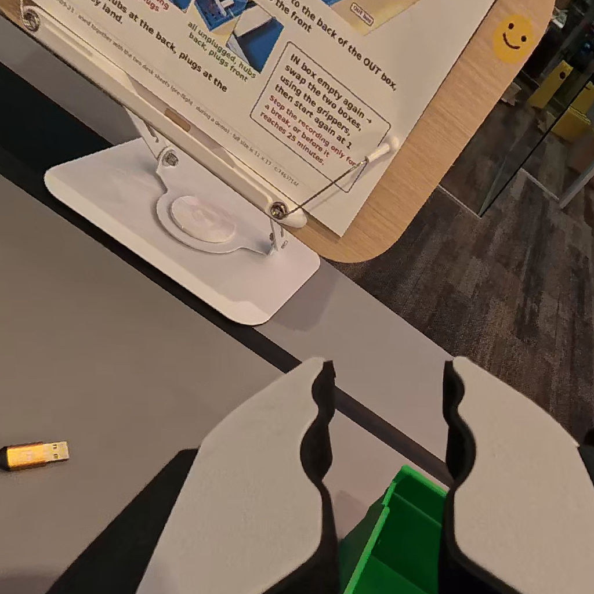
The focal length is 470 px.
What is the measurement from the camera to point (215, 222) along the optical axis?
1.726 feet

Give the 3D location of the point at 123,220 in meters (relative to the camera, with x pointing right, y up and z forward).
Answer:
(-0.149, 0.061, 0.488)

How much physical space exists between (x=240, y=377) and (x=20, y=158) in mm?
271

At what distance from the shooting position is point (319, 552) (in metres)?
0.07

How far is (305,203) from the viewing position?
34.4 cm

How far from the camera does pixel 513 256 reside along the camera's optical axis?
100.60 inches

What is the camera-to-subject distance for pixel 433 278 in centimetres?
204.7

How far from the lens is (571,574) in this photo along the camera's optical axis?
0.183ft

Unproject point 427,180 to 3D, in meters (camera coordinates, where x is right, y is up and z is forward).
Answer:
(0.094, 0.079, 0.338)

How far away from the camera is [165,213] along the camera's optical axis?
51.0 centimetres

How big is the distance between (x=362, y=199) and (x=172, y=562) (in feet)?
1.01

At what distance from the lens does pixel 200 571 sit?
68 mm

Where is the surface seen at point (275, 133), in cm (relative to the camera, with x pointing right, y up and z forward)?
(-0.9, 10.6, 35.9)

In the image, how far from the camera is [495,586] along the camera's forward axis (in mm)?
56
